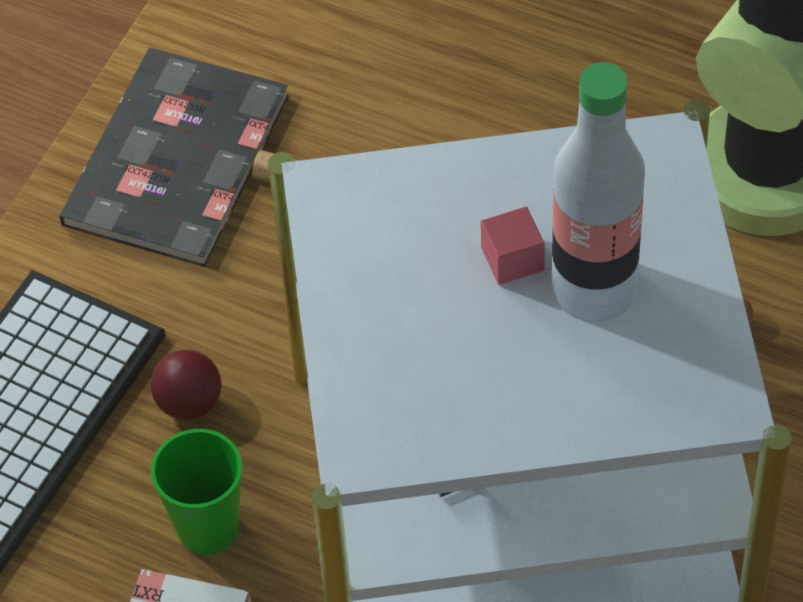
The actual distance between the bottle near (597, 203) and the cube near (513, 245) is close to 12 cm.
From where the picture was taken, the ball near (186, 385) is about 215 cm away.
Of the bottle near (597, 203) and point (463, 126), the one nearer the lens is the bottle near (597, 203).
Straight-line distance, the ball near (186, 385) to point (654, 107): 50 cm.
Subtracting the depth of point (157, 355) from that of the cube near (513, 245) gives -35 cm.
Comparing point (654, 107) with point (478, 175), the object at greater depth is point (654, 107).
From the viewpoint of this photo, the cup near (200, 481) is 213 cm away.
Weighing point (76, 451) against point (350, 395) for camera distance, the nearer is point (350, 395).
